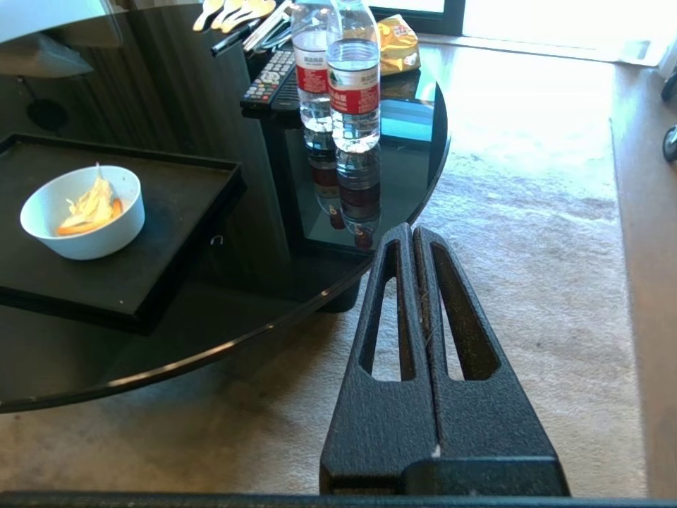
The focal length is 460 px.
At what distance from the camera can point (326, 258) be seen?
1.624 feet

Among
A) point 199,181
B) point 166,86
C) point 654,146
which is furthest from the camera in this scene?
point 654,146

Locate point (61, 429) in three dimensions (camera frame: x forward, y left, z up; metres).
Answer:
(0.864, 0.497, -0.317)

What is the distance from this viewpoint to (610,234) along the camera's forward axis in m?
1.073

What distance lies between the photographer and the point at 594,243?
41.73 inches

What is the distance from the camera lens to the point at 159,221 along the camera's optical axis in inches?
21.80

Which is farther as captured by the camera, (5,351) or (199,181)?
(199,181)

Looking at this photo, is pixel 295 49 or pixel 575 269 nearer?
pixel 295 49

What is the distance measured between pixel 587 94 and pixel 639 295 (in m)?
0.885

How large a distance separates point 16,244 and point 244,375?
47.7 centimetres

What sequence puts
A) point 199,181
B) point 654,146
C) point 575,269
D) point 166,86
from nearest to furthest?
point 199,181
point 166,86
point 575,269
point 654,146

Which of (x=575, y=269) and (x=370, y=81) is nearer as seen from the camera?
(x=370, y=81)

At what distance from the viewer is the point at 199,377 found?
3.002ft

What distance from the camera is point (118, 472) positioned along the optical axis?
0.803 meters

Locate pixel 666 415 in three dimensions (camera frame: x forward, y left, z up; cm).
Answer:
(77.4, -60.0, -29.5)

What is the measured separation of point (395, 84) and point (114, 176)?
18.14 inches

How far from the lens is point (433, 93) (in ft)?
2.405

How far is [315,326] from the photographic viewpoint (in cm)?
97.6

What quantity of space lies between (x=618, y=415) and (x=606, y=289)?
0.985ft

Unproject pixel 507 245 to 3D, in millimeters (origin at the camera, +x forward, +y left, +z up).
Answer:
(1085, -417, 21)

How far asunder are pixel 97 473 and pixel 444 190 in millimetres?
991

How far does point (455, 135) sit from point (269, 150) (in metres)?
0.921

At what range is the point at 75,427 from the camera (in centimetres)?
86.7
